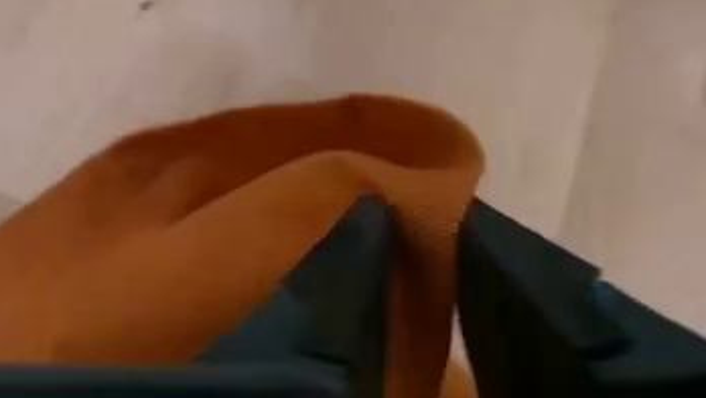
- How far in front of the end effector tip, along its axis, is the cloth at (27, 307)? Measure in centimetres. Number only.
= 7.3
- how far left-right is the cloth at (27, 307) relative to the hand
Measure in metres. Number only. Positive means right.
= -0.112
